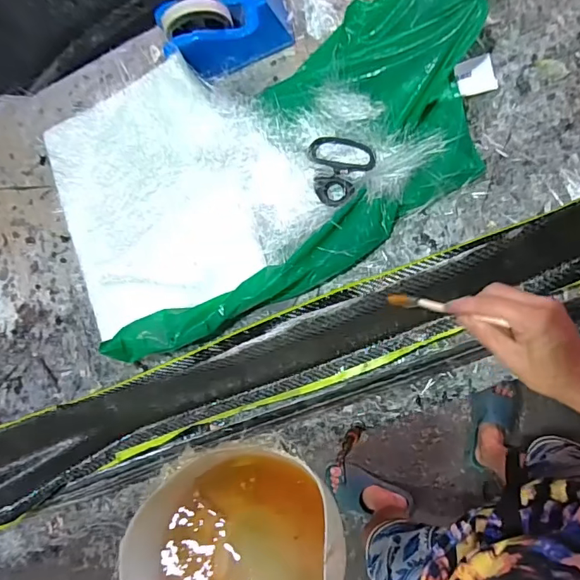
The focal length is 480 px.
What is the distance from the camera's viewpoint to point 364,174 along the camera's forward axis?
0.626 m

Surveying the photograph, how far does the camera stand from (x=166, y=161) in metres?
0.715

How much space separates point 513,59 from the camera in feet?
1.958

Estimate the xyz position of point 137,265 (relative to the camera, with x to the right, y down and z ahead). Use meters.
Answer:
(-0.206, -0.030, 0.686)

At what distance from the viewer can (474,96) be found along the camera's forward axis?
0.604 metres

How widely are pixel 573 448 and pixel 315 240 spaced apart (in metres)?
0.561

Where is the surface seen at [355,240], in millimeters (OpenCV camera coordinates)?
(83, -60, 603)

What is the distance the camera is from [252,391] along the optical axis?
62.3 centimetres

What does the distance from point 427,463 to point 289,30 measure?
111.1cm

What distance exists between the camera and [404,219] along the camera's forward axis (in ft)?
2.027

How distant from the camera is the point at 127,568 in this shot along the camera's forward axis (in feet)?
1.168

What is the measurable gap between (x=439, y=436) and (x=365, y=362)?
2.794 ft

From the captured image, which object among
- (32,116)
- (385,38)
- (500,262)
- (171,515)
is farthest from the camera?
(32,116)

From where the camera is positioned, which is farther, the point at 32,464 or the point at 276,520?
the point at 32,464

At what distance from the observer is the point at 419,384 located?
0.586 meters

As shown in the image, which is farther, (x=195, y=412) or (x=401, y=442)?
(x=401, y=442)

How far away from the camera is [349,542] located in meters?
1.364

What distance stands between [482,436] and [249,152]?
952mm

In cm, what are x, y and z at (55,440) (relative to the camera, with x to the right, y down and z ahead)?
(-30.3, 19.9, 63.2)

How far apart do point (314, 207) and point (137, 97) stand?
0.966 feet

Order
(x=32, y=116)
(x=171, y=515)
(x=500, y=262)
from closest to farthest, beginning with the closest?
1. (x=171, y=515)
2. (x=500, y=262)
3. (x=32, y=116)

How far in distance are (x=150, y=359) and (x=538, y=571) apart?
58.0cm
